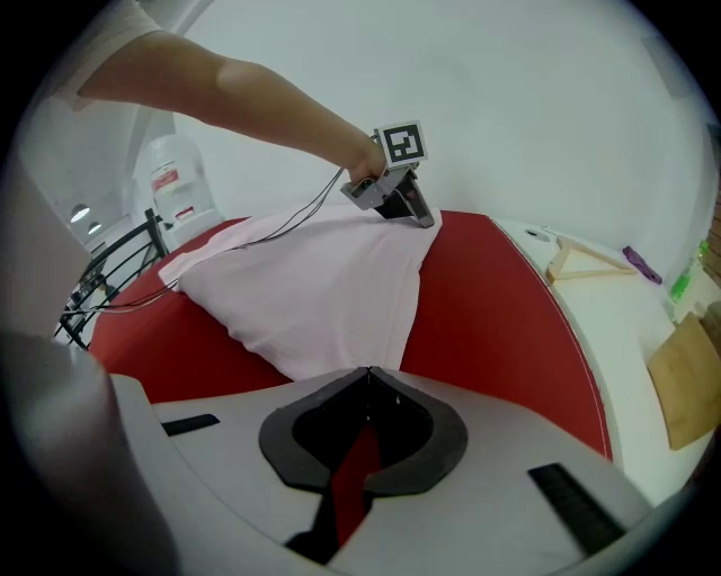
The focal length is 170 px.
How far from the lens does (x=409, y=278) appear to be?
0.645 feet

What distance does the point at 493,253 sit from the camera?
24.2 centimetres

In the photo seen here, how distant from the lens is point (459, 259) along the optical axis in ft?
0.77

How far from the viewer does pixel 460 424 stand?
0.159 feet

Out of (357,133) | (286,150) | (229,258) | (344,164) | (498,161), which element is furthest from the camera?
(286,150)

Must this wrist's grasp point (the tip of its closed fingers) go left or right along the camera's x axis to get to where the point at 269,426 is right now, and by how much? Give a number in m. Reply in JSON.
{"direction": "left", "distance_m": 0.029}

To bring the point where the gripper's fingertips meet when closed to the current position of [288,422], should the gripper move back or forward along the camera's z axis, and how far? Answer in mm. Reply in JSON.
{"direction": "back", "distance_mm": 55}

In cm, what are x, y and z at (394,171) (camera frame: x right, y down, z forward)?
(4.1, -17.2, 22.6)

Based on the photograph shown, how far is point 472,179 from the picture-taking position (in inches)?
14.85

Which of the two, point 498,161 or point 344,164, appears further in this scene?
point 498,161

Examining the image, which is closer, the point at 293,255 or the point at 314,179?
the point at 293,255

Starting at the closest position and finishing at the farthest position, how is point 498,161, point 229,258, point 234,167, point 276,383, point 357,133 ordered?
point 276,383, point 357,133, point 229,258, point 498,161, point 234,167

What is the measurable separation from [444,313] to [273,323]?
0.17 m

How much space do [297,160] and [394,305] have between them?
61.4cm

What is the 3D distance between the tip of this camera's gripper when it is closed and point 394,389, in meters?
0.04

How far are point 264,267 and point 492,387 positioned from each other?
0.31 m

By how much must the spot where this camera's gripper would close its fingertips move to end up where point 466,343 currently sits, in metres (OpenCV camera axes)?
(0.091, -0.004, 0.022)

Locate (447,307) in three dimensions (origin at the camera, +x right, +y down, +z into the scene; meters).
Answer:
(0.081, 0.021, 0.162)

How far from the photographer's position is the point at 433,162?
1.269 ft

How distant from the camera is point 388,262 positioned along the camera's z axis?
219 mm

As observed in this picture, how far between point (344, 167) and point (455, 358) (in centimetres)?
29.7

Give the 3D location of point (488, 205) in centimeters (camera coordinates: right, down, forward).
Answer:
(34.4, -23.2, 39.9)

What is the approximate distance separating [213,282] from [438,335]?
324 mm

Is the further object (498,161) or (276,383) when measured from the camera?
(498,161)

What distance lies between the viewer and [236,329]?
0.482 feet

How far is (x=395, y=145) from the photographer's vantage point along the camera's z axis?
0.20 m

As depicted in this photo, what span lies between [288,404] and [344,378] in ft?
0.12
